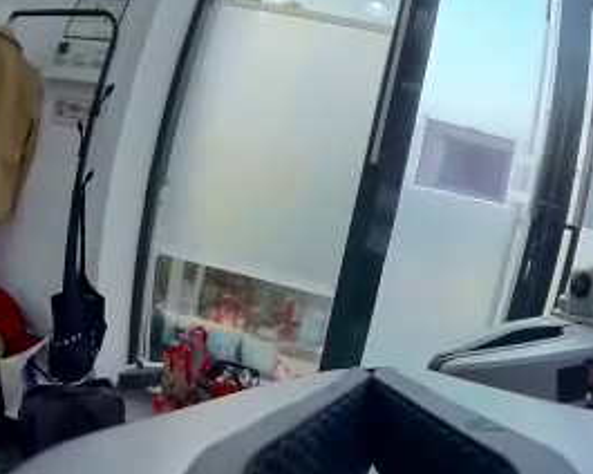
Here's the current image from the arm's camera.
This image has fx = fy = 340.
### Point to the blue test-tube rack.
This photo doesn't show any blue test-tube rack.

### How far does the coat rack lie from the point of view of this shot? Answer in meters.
1.0 m.

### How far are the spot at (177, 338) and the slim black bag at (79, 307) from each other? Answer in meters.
0.9 m.

